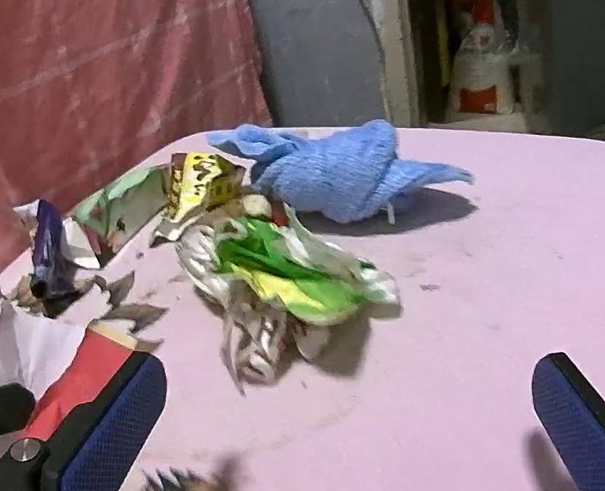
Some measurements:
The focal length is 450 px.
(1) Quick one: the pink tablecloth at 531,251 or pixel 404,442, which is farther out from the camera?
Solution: The pink tablecloth at 531,251.
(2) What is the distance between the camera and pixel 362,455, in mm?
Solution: Roughly 138 millimetres.
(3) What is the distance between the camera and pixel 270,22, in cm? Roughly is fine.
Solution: Roughly 73 centimetres.
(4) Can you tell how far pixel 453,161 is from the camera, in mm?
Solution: Roughly 299 millimetres.
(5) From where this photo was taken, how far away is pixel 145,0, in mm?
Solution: Roughly 447 millimetres.
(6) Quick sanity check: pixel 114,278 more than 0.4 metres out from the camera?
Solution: Nope.
